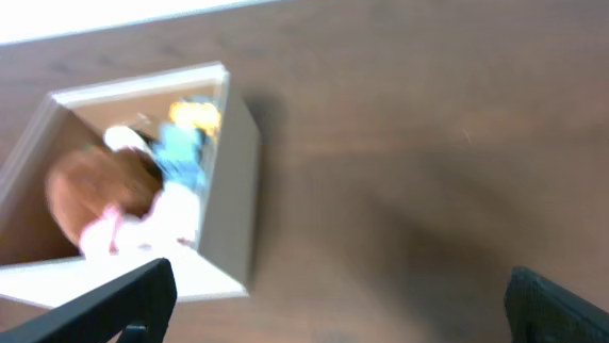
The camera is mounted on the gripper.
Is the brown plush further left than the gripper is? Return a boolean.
true
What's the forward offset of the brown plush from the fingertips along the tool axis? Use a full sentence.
Ignoring sideways offset, the brown plush is ahead of the fingertips along the tool axis by 193 mm.
